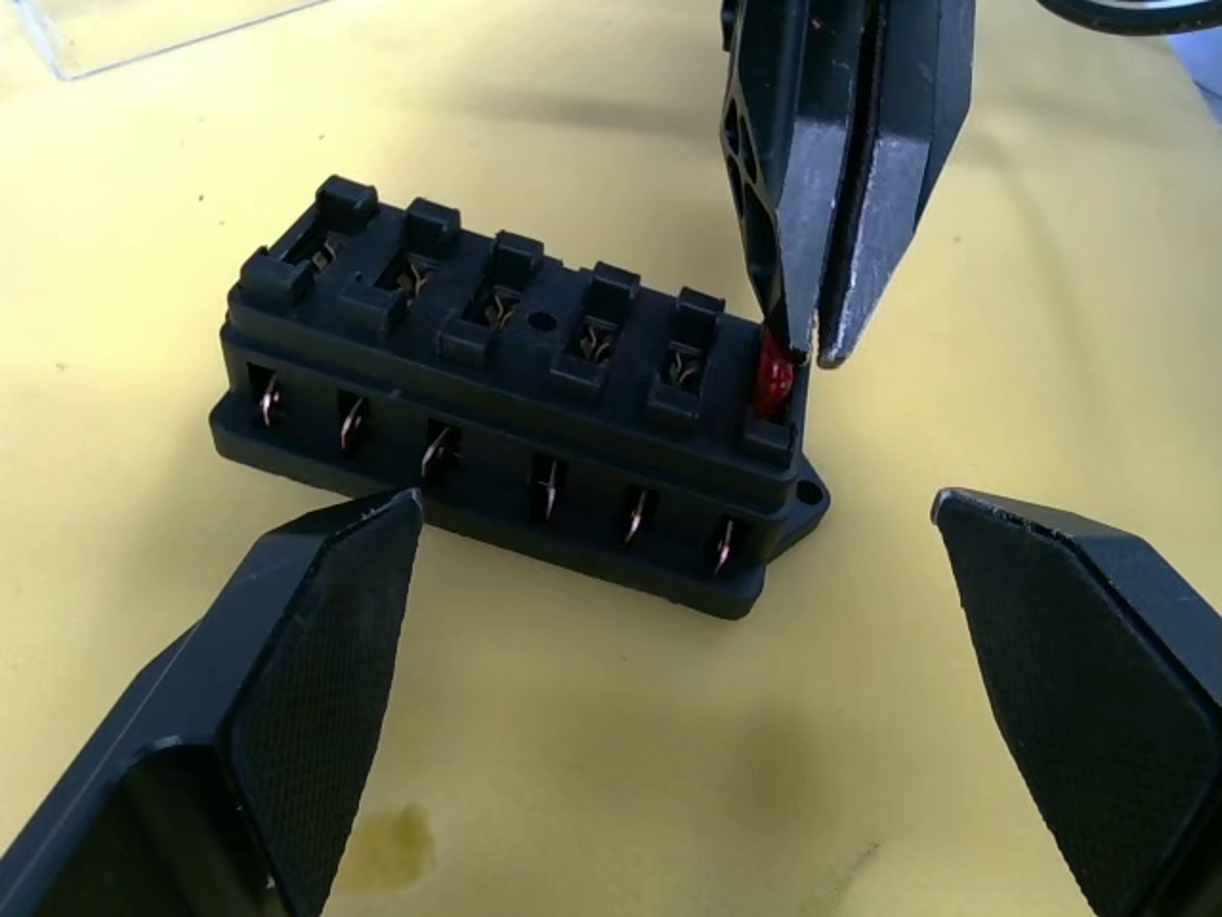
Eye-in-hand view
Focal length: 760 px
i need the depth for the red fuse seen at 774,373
I'd say 11.4 cm.
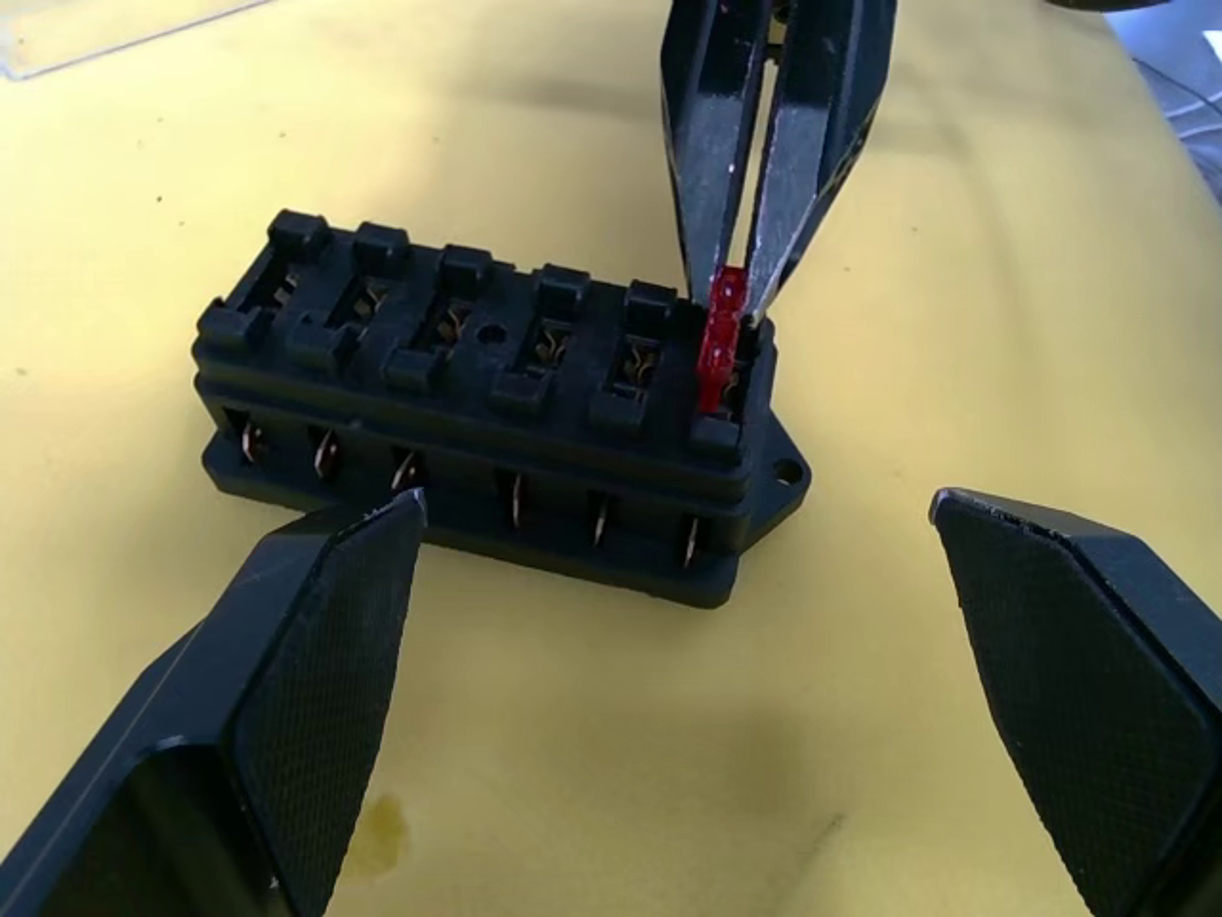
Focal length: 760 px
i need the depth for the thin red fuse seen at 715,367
I'd say 11.1 cm.
